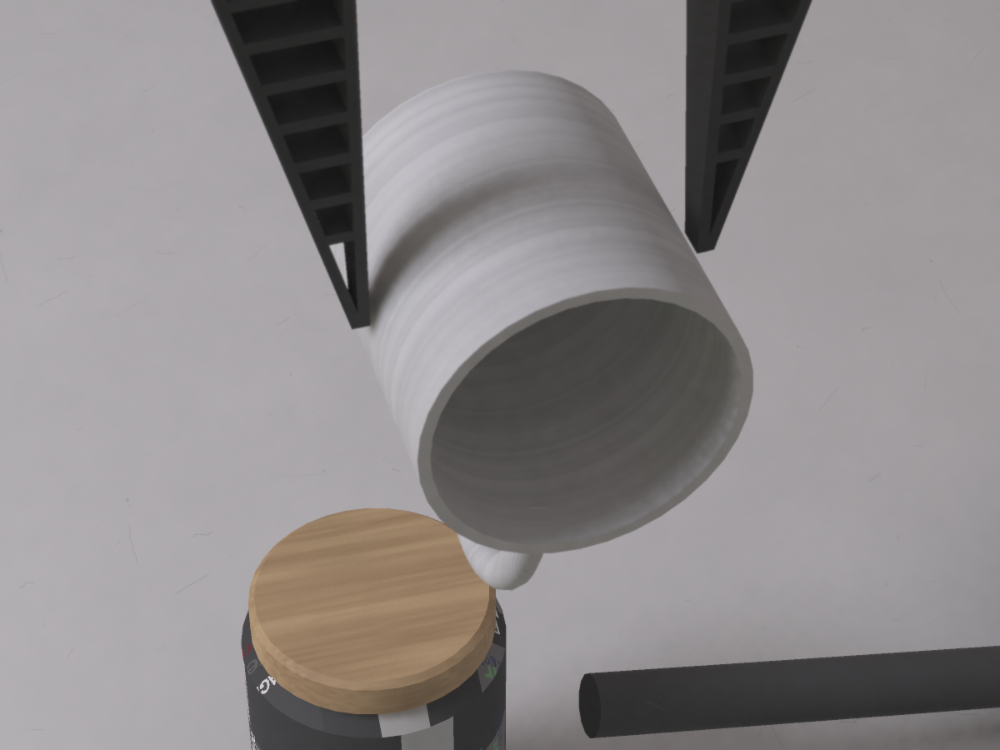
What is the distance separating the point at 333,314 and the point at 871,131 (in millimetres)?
278

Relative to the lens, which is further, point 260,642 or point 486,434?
point 260,642

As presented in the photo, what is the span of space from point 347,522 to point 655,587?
200 millimetres

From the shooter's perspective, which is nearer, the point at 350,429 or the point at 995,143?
the point at 350,429

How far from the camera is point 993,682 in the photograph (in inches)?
34.83

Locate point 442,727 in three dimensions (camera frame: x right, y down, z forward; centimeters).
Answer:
(-1.7, 10.8, 78.1)

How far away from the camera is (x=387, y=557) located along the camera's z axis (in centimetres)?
80.2

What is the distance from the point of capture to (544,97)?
1.964ft

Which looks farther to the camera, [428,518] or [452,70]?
[452,70]

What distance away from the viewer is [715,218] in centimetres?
59.2

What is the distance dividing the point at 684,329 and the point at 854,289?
51.5 cm

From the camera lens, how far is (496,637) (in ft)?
2.625

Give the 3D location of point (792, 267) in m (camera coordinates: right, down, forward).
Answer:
(0.128, -0.047, 1.120)

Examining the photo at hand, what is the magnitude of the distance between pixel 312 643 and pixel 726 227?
0.425 meters

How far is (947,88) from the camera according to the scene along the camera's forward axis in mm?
1219

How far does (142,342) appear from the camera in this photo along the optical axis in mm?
1083

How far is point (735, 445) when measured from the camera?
1.037m
